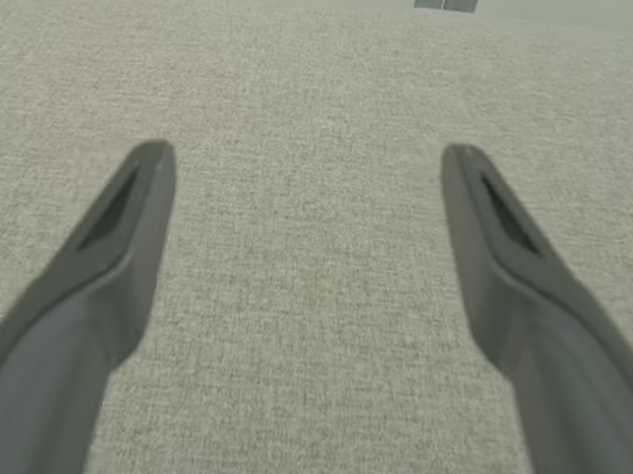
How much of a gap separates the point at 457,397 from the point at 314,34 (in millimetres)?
243

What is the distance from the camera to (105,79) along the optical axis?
322 mm

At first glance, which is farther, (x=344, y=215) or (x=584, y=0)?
(x=584, y=0)

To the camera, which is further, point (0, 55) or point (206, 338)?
point (0, 55)

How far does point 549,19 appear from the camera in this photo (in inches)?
29.72

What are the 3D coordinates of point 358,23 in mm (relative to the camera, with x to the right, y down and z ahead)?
(28, -136, 409)

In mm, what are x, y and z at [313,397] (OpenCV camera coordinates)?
(-1, 48, 212)

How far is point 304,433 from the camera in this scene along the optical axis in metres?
0.204

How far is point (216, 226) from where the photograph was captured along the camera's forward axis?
0.255m

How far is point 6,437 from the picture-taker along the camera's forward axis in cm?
6.5

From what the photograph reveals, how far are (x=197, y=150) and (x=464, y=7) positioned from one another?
0.569 metres

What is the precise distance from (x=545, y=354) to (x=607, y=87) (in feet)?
1.108

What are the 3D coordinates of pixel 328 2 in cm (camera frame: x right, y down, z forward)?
(0.9, -16.0, 43.4)

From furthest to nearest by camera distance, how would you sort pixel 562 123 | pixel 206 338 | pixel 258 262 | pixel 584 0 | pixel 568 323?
pixel 584 0 → pixel 562 123 → pixel 258 262 → pixel 206 338 → pixel 568 323

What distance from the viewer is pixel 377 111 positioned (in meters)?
0.323

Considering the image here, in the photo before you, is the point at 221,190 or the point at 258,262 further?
the point at 221,190

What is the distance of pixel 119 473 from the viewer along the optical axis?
19.1 centimetres

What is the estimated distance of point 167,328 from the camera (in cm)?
22.2

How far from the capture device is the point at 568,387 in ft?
0.239

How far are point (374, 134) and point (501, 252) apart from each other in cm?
22.7

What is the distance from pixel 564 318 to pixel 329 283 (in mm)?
165

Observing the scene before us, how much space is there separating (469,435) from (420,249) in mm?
72

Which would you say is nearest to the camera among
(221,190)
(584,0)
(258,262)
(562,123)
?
(258,262)
